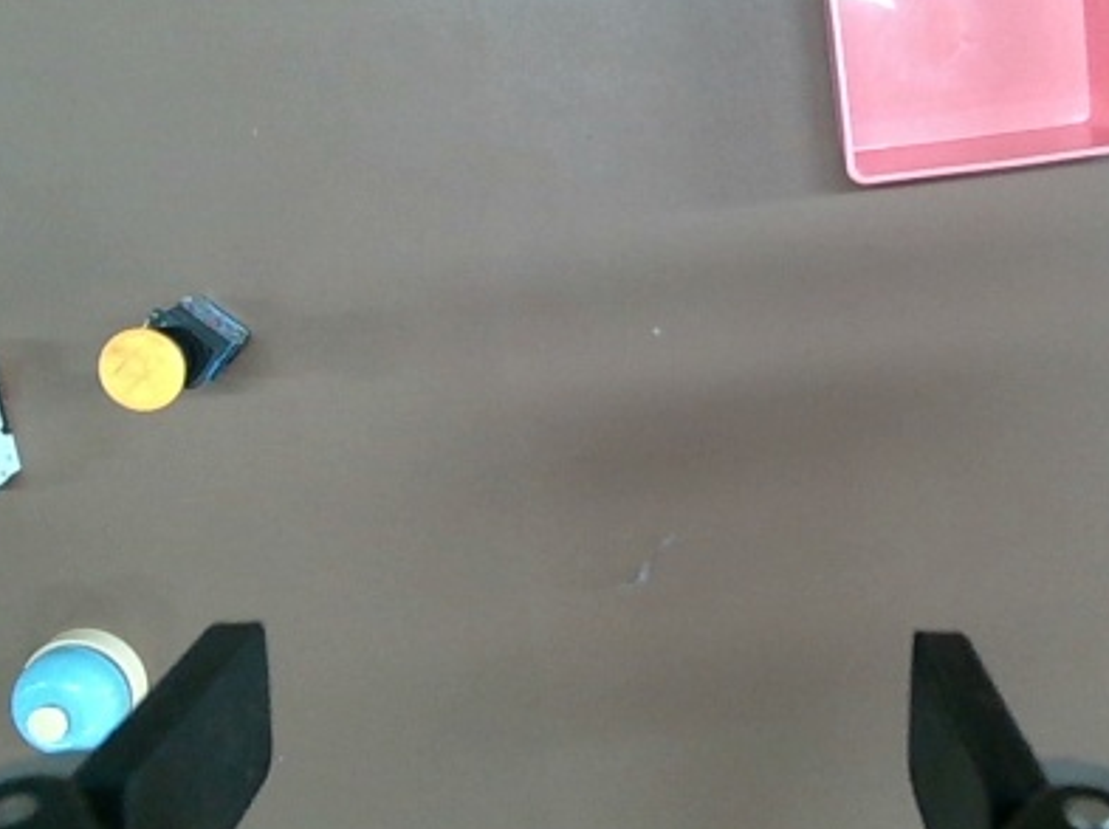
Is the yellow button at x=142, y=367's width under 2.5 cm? Nope
